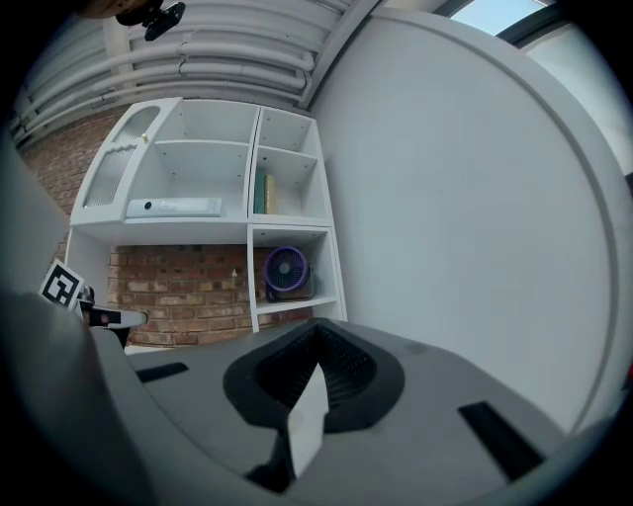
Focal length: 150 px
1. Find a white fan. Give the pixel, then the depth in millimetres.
not in this picture
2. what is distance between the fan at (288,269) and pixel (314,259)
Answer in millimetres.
164 mm
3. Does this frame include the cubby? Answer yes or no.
yes
